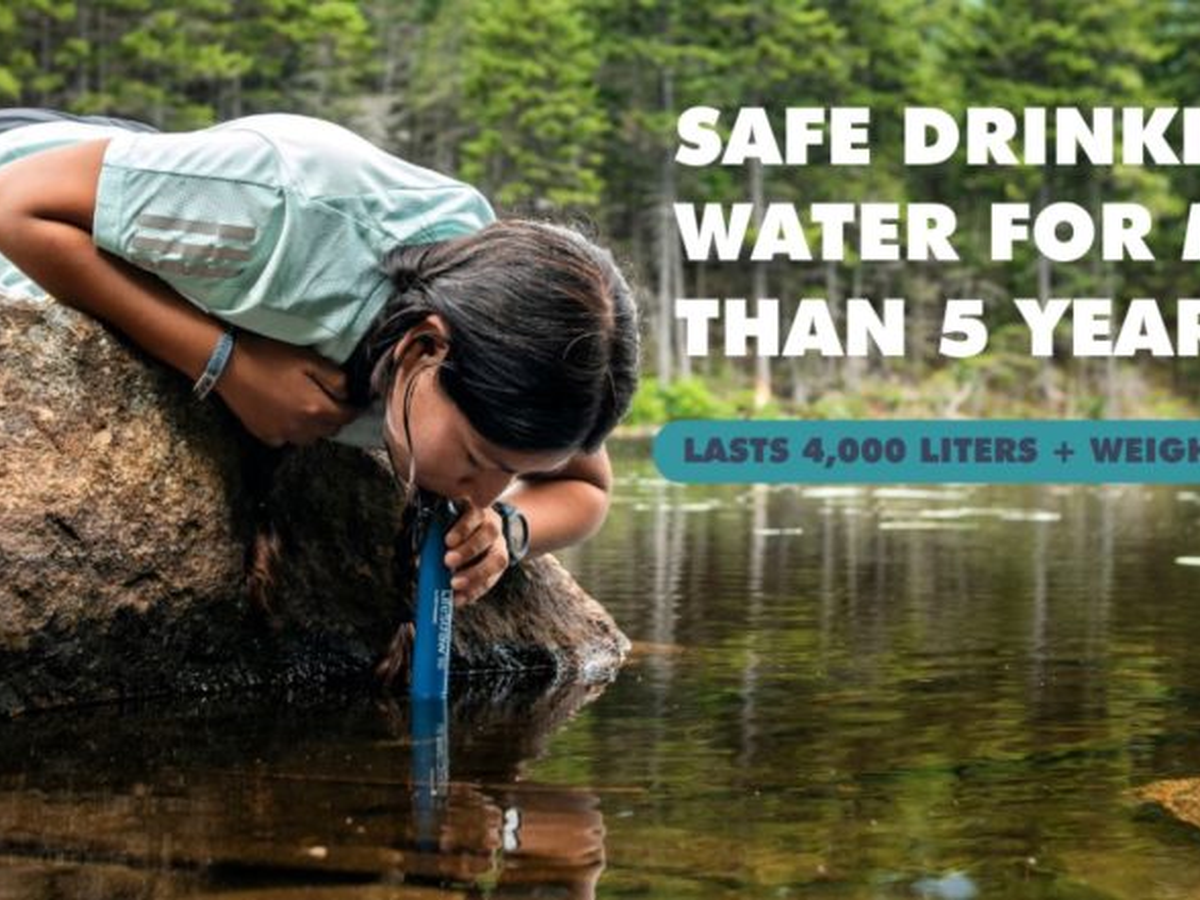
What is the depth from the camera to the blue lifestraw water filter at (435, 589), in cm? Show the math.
Edges: (438, 500), (427, 703)
Real span across the line of sight ≈ 37.9 cm
Span in pixels = √((438 − 427)² + (703 − 500)²) = 203 px
Focal length ≈ 1910 px
Distance from the camera = focal length × real span ÷ span in pixels = 1910 × 37.9 ÷ 203 = 356.6 cm
